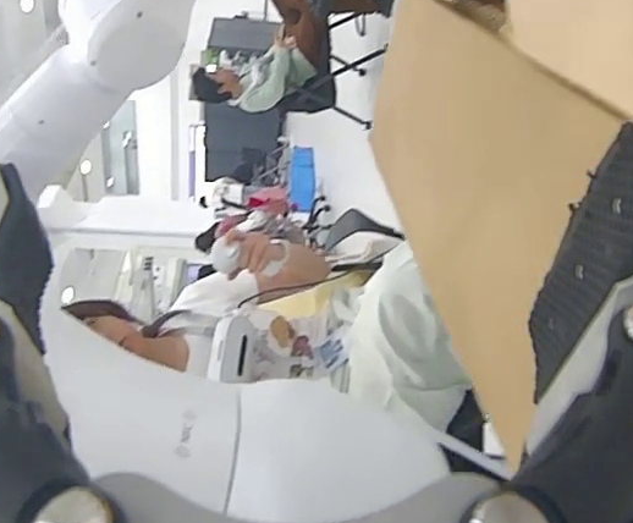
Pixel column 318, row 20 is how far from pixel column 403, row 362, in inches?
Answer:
105.1 in
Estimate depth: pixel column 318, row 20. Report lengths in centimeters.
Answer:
316.2 cm
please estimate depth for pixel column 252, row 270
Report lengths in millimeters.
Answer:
1387 mm
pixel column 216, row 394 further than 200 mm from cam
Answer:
Yes
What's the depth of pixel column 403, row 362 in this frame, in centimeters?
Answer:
97.4 cm
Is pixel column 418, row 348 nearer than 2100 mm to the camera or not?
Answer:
Yes
